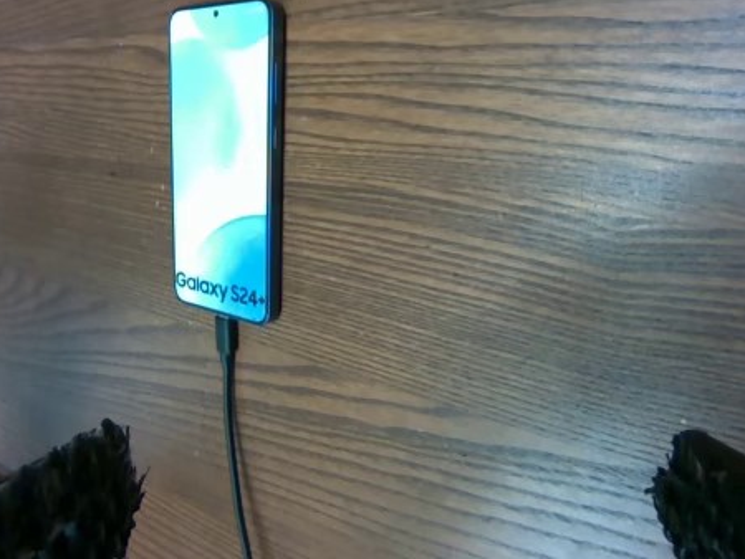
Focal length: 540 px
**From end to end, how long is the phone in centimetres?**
15.5 cm

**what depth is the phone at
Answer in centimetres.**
25.8 cm

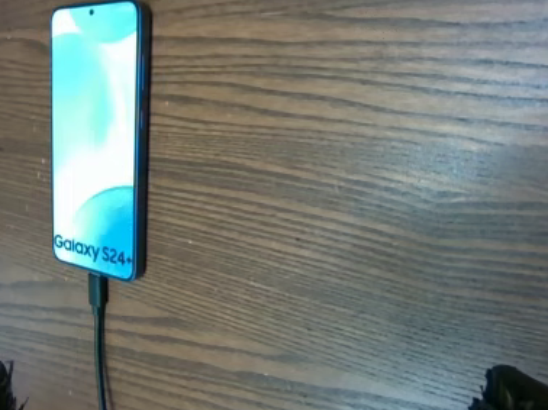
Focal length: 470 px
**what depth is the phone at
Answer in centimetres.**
26.1 cm

